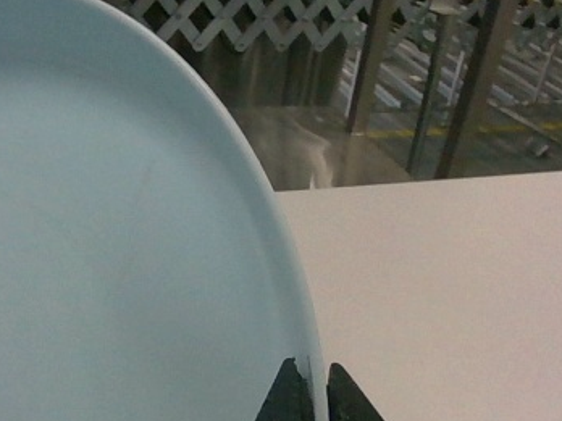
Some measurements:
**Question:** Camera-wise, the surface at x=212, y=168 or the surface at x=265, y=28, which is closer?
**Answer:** That's the surface at x=212, y=168.

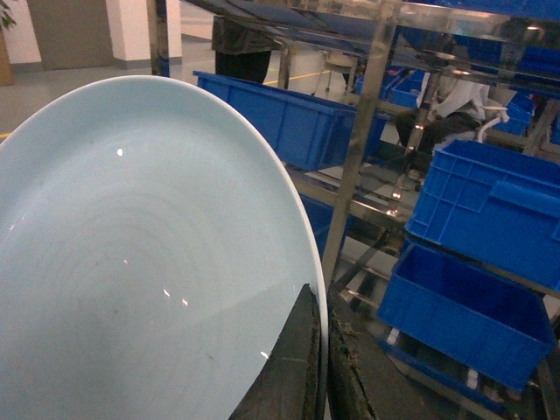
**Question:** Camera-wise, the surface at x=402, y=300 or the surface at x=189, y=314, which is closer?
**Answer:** That's the surface at x=189, y=314.

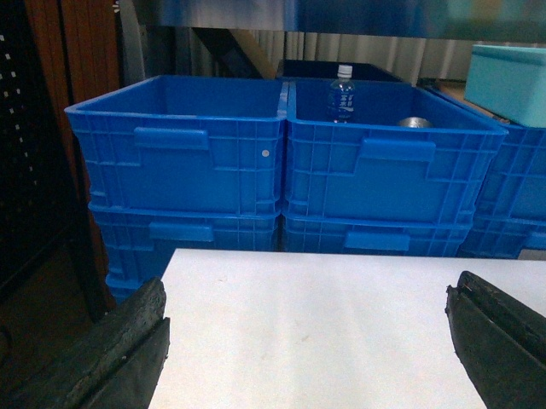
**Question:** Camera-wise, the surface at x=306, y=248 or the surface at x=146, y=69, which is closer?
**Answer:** That's the surface at x=306, y=248.

